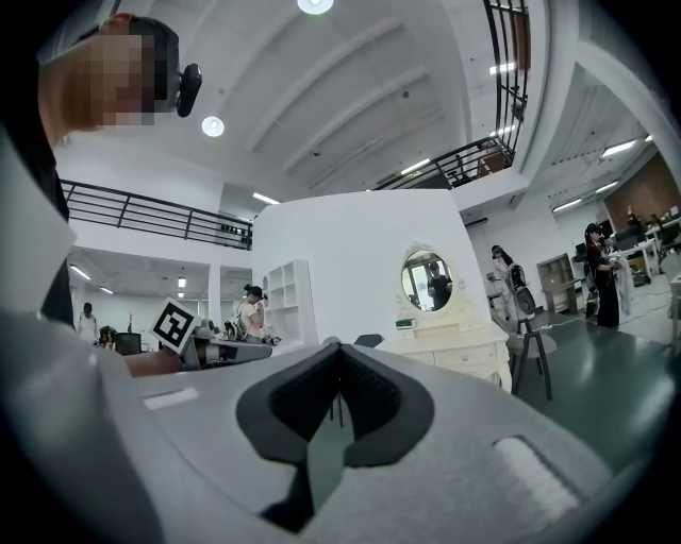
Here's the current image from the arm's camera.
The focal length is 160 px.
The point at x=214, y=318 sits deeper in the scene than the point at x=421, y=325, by four feet.
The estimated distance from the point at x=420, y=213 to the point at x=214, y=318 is twelve feet.
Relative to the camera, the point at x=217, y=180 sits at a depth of eleven feet.
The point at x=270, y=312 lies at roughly eight feet from the camera.
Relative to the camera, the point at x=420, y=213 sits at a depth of five feet.
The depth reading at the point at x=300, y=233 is eight feet.
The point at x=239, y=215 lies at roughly fourteen feet from the camera.
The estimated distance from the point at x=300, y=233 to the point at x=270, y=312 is five feet.
